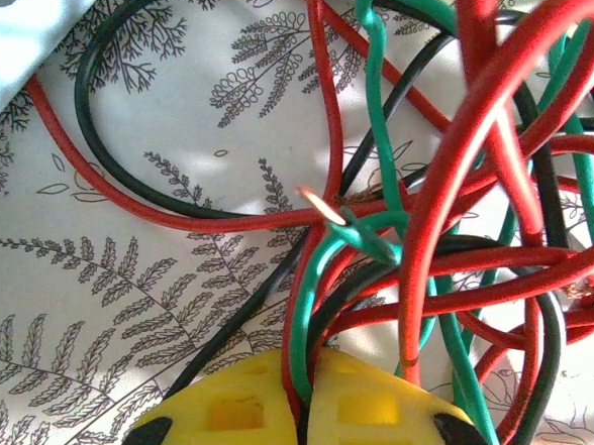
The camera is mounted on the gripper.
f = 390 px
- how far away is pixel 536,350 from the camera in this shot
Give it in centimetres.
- about 7.7 centimetres
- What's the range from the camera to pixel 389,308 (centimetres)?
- about 7.6 centimetres
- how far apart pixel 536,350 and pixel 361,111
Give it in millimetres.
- about 65 millimetres
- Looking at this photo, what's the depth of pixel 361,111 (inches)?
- about 3.8 inches
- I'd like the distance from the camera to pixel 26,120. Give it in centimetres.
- about 9.8 centimetres
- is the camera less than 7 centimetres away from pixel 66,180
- no
